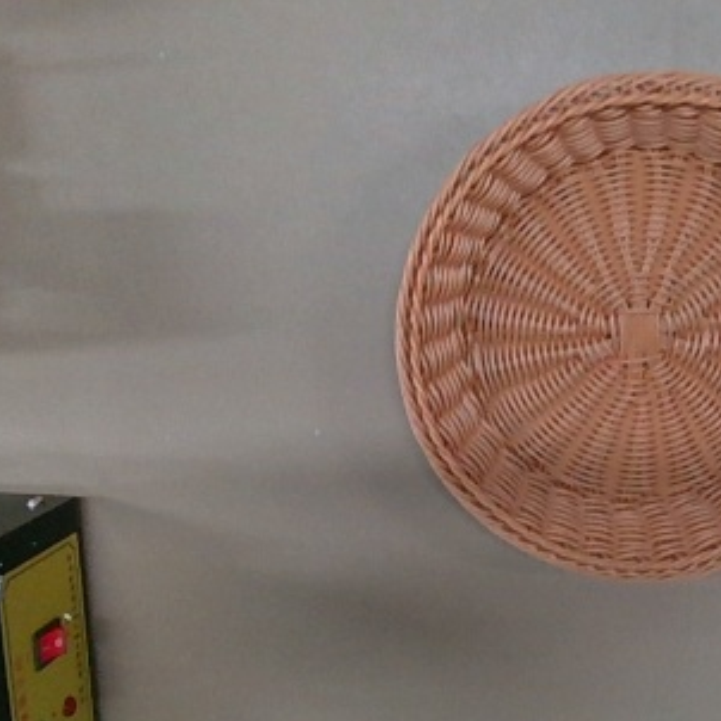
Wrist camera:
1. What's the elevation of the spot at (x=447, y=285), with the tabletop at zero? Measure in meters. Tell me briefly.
It's 0.035 meters up.
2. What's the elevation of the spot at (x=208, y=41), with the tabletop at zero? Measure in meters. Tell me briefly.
Its height is 0.000 meters.
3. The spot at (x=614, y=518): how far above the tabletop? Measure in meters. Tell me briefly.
Its height is 0.026 meters.
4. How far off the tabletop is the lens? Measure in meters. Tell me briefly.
The camera is at 0.598 meters.
